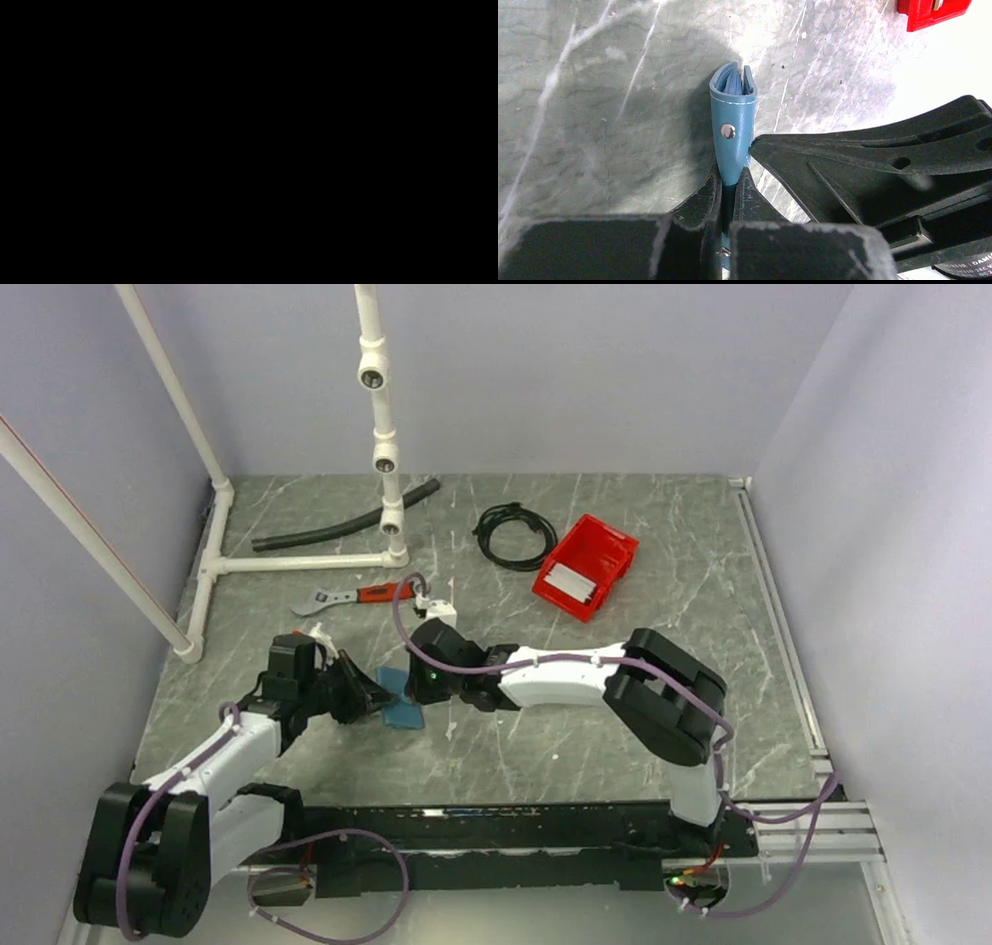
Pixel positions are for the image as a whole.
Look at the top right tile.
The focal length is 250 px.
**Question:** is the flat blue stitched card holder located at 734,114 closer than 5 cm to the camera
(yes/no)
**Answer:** no

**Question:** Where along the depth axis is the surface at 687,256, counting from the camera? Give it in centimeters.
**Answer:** 4.5

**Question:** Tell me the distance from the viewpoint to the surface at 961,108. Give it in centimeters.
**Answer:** 12.8

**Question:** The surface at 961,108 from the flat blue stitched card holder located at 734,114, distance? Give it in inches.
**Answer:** 4.7

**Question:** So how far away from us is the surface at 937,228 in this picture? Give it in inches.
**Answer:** 4.9

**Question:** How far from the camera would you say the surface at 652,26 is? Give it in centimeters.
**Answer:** 11.9

